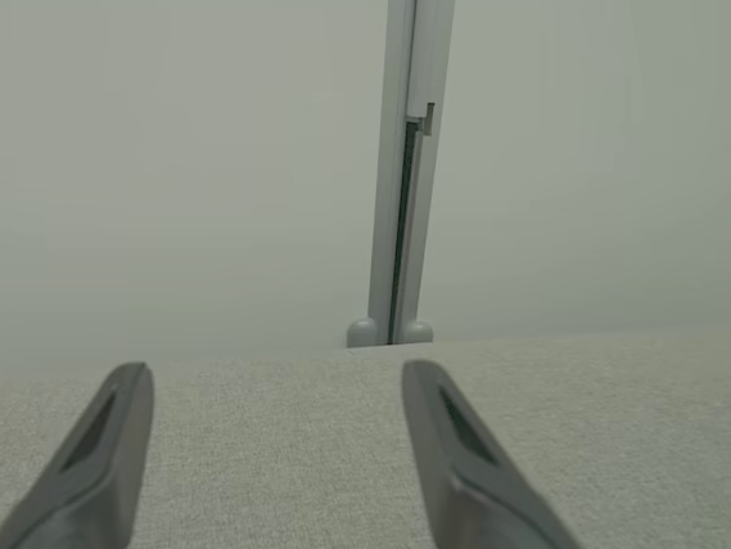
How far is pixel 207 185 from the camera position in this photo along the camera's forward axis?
70.2 centimetres

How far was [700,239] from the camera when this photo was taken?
86.7cm

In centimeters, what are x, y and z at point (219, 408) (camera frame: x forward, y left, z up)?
(37.9, 9.1, -8.3)

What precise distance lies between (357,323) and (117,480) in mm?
736

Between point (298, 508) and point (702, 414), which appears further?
point (702, 414)

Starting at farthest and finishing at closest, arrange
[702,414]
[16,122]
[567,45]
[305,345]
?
[305,345], [567,45], [16,122], [702,414]

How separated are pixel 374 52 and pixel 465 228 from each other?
22.8 cm

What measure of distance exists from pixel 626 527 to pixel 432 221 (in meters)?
0.511

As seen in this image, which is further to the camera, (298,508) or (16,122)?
(16,122)

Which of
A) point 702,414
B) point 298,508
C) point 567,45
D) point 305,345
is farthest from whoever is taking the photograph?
point 305,345

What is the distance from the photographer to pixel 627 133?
0.787 metres

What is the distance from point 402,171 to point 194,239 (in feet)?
0.833

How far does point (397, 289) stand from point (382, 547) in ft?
1.802

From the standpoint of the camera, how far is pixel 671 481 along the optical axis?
329 mm

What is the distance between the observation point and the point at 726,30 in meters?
0.767

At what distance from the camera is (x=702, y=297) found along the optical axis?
0.904 meters

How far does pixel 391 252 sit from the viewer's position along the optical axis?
792mm

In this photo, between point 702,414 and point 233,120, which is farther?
point 233,120

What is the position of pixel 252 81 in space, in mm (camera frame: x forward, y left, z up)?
(677, 120, 203)

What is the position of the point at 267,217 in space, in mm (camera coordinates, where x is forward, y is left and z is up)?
(733, 114, 66)

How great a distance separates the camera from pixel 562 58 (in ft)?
2.413

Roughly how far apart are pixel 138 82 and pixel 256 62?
124 millimetres

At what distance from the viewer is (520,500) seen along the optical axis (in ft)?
0.242
